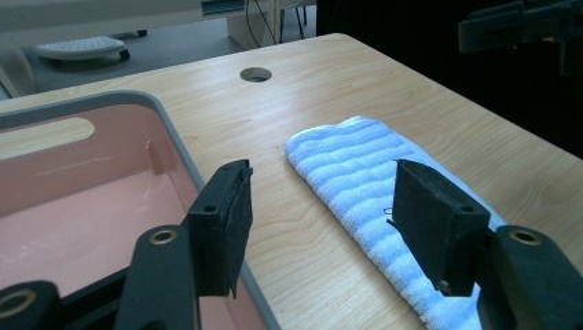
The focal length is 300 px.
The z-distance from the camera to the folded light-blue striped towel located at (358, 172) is 0.294m.
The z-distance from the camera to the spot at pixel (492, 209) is 0.280m.
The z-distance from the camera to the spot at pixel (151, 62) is 1.642m.
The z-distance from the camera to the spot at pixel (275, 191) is 0.296m.
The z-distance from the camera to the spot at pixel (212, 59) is 0.493m.
